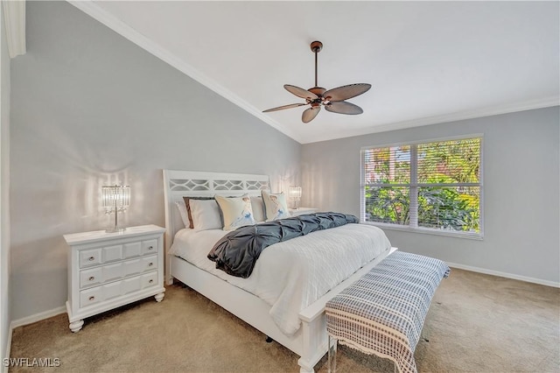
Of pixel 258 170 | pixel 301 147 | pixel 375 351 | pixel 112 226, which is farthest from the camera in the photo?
pixel 301 147

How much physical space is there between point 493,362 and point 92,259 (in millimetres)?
3460

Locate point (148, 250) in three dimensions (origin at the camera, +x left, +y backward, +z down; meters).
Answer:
(1.45, -2.62, 0.71)

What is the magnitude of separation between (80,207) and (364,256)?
311cm

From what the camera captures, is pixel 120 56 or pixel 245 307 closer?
pixel 245 307

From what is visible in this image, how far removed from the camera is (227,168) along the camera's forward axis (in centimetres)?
411

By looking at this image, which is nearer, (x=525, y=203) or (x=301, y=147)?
(x=525, y=203)

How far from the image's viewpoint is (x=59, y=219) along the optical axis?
8.16 feet

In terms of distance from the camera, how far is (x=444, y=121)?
12.5ft

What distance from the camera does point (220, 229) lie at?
3006 millimetres

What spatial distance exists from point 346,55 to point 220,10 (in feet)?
4.74

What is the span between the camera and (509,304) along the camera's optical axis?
264cm

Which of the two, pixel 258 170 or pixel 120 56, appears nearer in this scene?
pixel 120 56

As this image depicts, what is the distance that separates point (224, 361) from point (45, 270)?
2.11 m

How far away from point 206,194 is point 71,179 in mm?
1565

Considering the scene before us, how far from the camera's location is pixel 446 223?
3.89 meters

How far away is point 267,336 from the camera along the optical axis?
6.70 ft

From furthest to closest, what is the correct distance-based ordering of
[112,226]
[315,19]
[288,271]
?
[112,226] → [315,19] → [288,271]

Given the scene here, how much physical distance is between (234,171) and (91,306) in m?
2.61

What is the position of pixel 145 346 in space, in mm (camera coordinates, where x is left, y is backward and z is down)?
(1105, -1956, 1314)

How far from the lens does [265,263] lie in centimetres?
192

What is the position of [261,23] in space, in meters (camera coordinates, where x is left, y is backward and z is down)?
(0.20, -2.51, -1.72)

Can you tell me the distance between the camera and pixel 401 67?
2.85m
